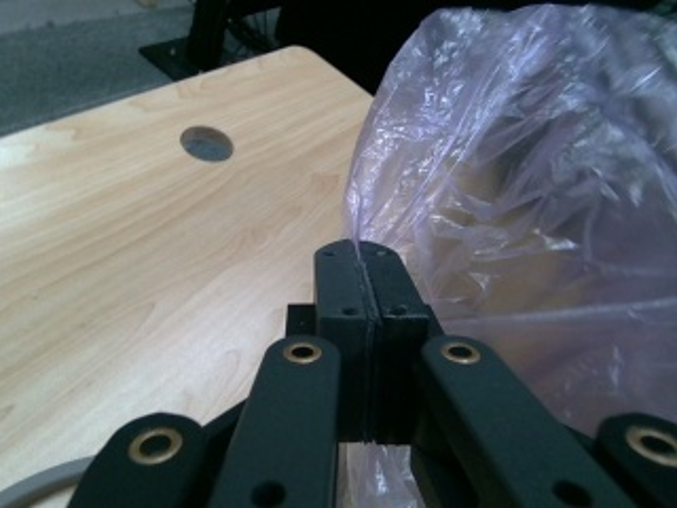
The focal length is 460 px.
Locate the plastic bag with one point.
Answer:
(582, 191)

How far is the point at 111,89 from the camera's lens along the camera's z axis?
4.508 feet

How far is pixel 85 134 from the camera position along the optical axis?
0.37 m

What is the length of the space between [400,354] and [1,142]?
38.8cm

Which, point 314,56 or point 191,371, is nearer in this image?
point 191,371

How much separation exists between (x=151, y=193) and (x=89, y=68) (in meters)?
1.33

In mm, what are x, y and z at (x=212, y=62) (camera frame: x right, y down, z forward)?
(-438, -664, 1566)

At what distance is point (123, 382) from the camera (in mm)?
269

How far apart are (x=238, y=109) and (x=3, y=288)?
28.2 cm

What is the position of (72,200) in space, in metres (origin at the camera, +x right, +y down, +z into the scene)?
(-0.199, -0.040, 0.331)

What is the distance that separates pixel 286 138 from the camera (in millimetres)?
469

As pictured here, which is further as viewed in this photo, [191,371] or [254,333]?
[254,333]

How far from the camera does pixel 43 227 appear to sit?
308mm

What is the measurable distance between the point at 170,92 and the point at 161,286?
23.2 centimetres

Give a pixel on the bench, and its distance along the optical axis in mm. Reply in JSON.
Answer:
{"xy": [56, 276], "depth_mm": 291}

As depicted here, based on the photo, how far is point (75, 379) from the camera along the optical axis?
10.18 inches

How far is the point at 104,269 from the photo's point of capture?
30.7cm

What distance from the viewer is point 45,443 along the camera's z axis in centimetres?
23.4

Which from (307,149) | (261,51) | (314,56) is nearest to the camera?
(307,149)
